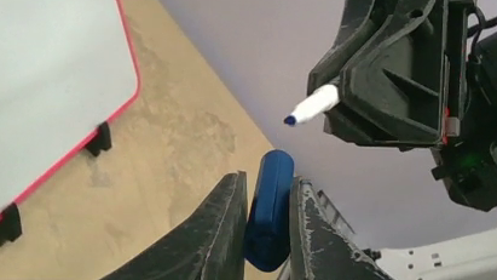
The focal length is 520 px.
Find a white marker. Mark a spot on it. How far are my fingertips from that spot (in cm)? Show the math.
Where the fingertips would meet: pixel (267, 188), depth ≈ 14.8 cm
White marker: pixel (324, 98), depth ≈ 22.5 cm
Ahead = object depth − fingertip depth = 22.5 − 14.8 = 7.7 cm
Right of the fingertips ≈ 2.0 cm
Down from the fingertips ≈ -2.6 cm
Distance = √(ahead² + right² + down²) = √(7.7² + 2.0² + (-2.6)²) = 8.4 cm
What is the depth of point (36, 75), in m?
0.470
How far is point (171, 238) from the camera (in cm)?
9.8
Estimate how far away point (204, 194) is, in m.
0.686
